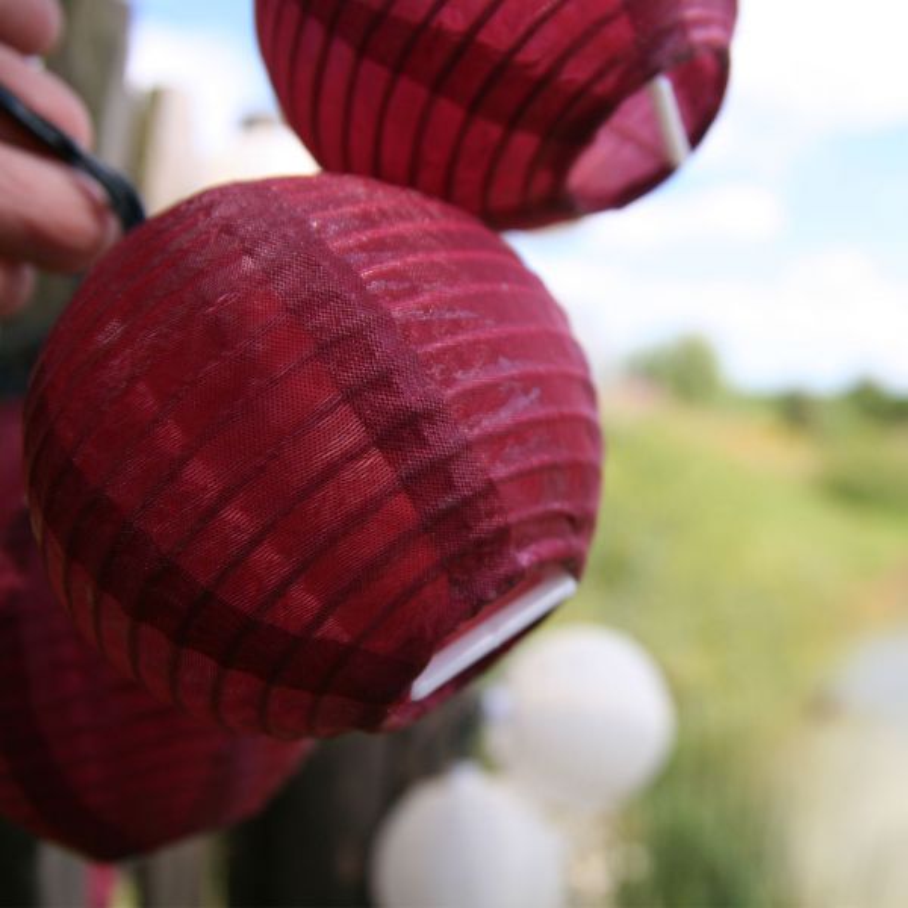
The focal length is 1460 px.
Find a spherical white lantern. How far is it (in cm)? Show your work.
Pixel: (583, 718)
Endpoints: (507, 771), (657, 666)
Apparent size = sqrt((657 - 507)**2 + (771 - 666)**2) = 183 px
Physical size ~ 7.5 cm
Depth = focal length * physical size / apparent size = 1460 * 7.5 / 183 = 59.8 cm
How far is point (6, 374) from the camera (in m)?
0.468
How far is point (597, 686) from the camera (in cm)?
59.4
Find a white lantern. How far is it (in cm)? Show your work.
Pixel: (466, 848)
Endpoints: (376, 843), (563, 855)
Apparent size = sqrt((563 - 376)**2 + (855 - 843)**2) = 187 px
Physical size ~ 7.2 cm
Depth = focal length * physical size / apparent size = 1460 * 7.2 / 187 = 56.2 cm
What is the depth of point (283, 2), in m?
0.346
